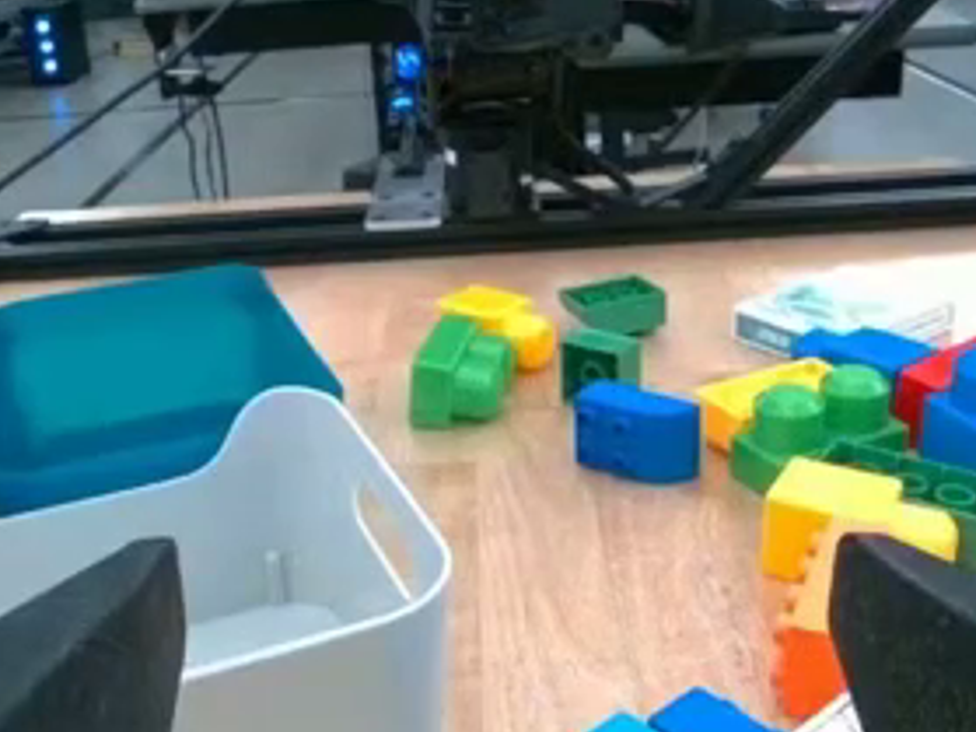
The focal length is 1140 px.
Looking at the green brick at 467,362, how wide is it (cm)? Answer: 5 cm
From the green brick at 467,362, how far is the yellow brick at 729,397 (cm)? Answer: 12 cm
